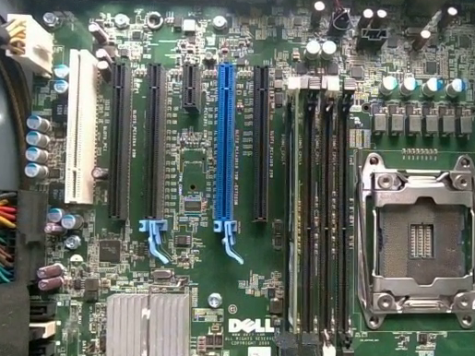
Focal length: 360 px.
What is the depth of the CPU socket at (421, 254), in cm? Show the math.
Real size ~ 8.4 cm
Endpoints: (420, 171), (422, 313)
Size in the image = sqrt((422 - 420)**2 + (313 - 171)**2) = 142 px
Distance = focal length * real size / size in the image = 360 * 8.4 / 142 = 21.3 cm
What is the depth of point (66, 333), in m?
0.210
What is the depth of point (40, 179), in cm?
21.2
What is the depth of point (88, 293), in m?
0.210
